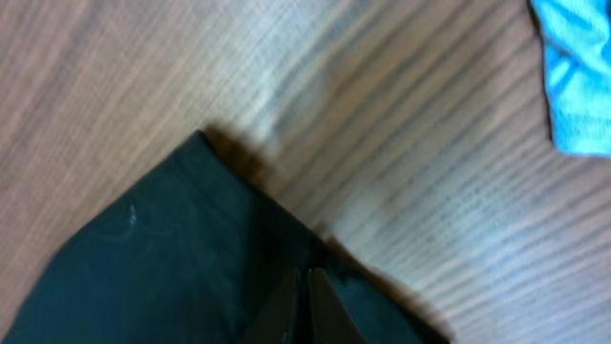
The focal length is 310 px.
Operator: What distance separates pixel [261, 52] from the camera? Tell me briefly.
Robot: Looking through the camera, pixel [261, 52] is about 134 mm away.
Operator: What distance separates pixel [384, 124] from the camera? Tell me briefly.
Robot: Looking through the camera, pixel [384, 124] is about 138 mm away.
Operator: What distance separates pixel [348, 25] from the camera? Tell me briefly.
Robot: Looking through the camera, pixel [348, 25] is about 126 mm away.
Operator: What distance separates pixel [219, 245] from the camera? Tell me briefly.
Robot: Looking through the camera, pixel [219, 245] is about 157 mm away.
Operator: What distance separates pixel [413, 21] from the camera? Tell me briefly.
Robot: Looking through the camera, pixel [413, 21] is about 122 mm away.
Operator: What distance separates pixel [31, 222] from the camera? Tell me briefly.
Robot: Looking through the camera, pixel [31, 222] is about 188 mm away.
